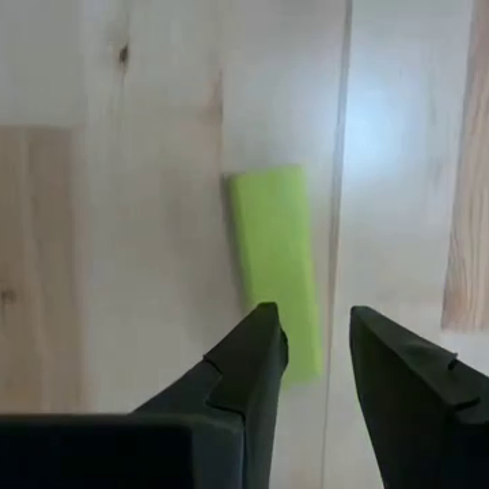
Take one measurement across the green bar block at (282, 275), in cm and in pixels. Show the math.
Physical size ~ 2.5 cm
Edge pixels: (242, 281), (314, 271)
Apparent size = sqrt((314 - 242)**2 + (281 - 271)**2) = 73 px
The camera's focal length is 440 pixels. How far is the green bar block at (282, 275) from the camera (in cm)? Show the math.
Depth = focal length * physical size / apparent size = 440 * 2.5 / 73 = 15.1 cm
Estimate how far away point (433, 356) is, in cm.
7.7
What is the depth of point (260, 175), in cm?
14.6
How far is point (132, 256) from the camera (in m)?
0.16
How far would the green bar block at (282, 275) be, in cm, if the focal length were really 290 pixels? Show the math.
Depth = focal length * physical size / apparent size = 290 * 2.5 / 73 = 9.9 cm
